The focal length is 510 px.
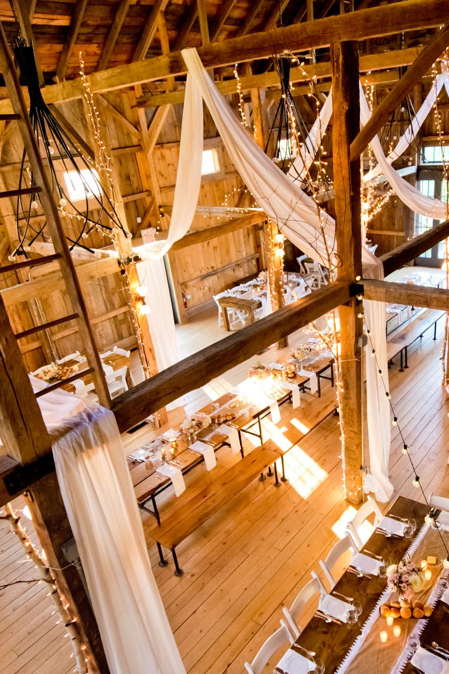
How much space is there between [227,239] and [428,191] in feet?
18.4

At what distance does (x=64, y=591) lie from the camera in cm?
322

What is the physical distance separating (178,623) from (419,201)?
609 centimetres

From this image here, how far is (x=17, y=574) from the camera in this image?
573 cm

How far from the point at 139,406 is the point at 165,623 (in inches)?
60.0

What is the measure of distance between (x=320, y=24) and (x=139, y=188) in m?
6.71

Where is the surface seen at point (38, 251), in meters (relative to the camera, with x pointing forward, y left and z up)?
(8.44, 2.89, 1.30)

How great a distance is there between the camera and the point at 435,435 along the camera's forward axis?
6.81m

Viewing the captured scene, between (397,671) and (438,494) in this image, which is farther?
(438,494)

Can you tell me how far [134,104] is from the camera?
913 centimetres

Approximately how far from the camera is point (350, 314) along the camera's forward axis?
198 inches

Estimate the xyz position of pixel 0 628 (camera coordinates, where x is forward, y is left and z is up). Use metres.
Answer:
(5.05, 2.22, -2.92)

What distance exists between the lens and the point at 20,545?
6.13 m

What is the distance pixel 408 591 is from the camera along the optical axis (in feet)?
11.6

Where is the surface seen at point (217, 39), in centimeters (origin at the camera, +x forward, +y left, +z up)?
(866, 8, 471)

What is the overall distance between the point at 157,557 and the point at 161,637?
221 centimetres

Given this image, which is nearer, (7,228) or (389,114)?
(389,114)

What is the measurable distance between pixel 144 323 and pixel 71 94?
9.68 feet

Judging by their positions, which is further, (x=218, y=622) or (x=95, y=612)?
(x=218, y=622)

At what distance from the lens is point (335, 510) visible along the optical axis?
5702mm

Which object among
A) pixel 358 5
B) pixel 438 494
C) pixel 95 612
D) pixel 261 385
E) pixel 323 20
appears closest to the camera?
pixel 95 612

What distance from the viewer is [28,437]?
284cm

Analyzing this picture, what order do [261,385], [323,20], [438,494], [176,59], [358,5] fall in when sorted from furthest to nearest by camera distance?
[358,5], [261,385], [438,494], [176,59], [323,20]
